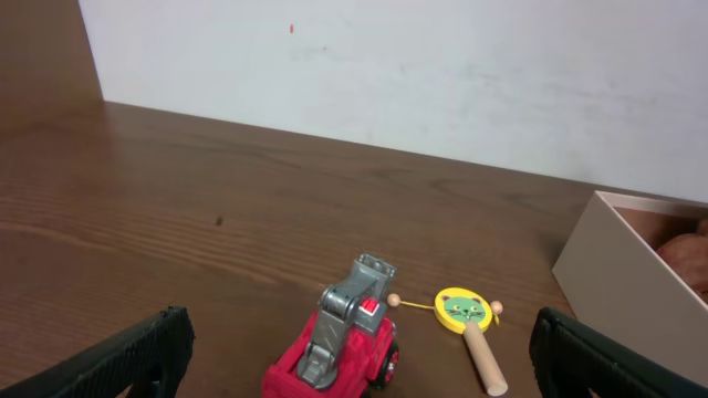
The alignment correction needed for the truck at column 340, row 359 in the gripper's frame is 9 millimetres to the left and 102 millimetres down.
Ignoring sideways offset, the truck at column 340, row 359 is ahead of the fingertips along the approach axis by 75 millimetres.
